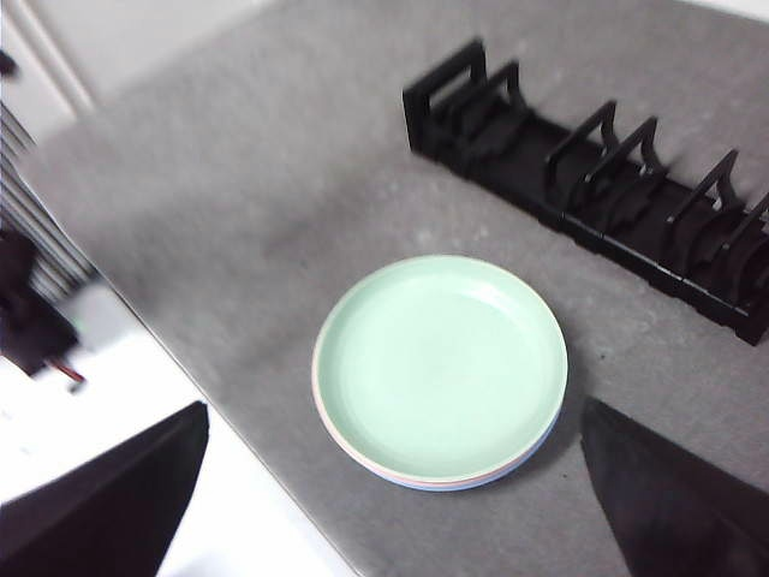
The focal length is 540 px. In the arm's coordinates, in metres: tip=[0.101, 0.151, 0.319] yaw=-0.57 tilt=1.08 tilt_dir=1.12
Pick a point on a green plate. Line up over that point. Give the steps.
Green plate: pixel (439, 360)
Going straight down, the gripper lands: below the image
Gap right in the image: about -0.024 m
Gap up in the image: about 0.191 m
Image right, in the arm's axes = (cos(yaw), sin(yaw)) = (cos(-0.57), sin(-0.57)) = (0.842, -0.540)
Image up, in the arm's axes = (-sin(yaw), cos(yaw)) = (0.540, 0.842)
Move = gap right * image right + gap up * image up = -0.024 * (0.842, -0.540) + 0.191 * (0.540, 0.842) = (0.083, 0.174) m
New position = tip + move = (0.101, 0.151) + (0.083, 0.174) = (0.184, 0.325) m
Distance to move = sqrt(0.083^2 + 0.174^2) = 0.193 m
Lined up to begin with (within 0.02 m)? 0.193 >= 0.02, so no
